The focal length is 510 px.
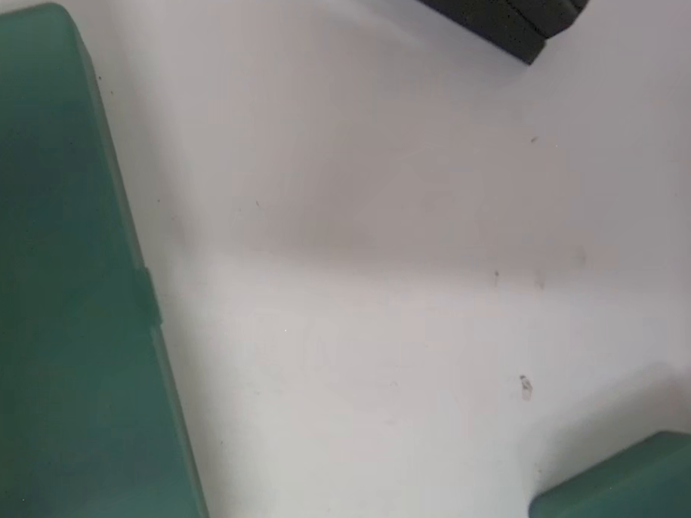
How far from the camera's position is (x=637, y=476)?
184 mm

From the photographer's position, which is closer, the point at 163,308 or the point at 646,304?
the point at 163,308

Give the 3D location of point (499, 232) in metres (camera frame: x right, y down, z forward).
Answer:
(0.057, -0.009, 0.210)

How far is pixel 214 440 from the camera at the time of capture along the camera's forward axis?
0.172 metres

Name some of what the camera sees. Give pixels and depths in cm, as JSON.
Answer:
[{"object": "green pencil case", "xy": [34, 337], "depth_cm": 14.7}]

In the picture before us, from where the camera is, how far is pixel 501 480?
0.642ft

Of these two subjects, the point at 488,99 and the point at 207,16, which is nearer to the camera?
the point at 207,16

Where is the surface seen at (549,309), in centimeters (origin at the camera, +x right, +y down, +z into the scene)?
(7.5, 1.9, 21.1)

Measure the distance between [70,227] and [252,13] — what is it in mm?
104

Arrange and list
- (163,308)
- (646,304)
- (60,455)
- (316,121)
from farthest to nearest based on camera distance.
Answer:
1. (646,304)
2. (316,121)
3. (163,308)
4. (60,455)

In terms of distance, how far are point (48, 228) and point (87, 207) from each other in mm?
14

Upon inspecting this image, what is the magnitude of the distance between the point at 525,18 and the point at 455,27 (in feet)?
0.082

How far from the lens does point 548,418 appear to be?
20.4cm

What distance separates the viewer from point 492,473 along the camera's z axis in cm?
19.5

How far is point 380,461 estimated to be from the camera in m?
0.185

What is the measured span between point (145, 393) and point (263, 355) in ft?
0.145

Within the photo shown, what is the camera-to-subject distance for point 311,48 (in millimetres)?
200

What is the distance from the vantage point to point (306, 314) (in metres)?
0.185
